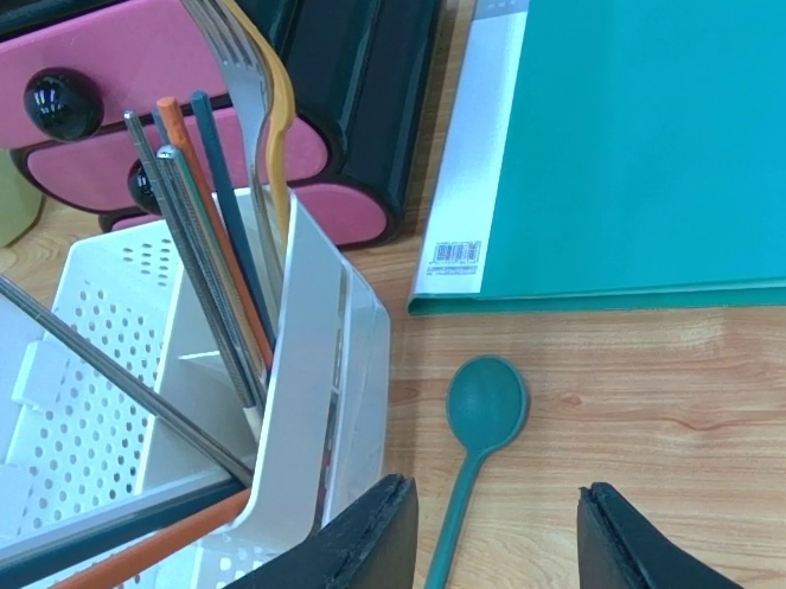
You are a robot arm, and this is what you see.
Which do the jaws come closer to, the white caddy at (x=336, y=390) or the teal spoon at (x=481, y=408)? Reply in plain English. Looks like the white caddy.
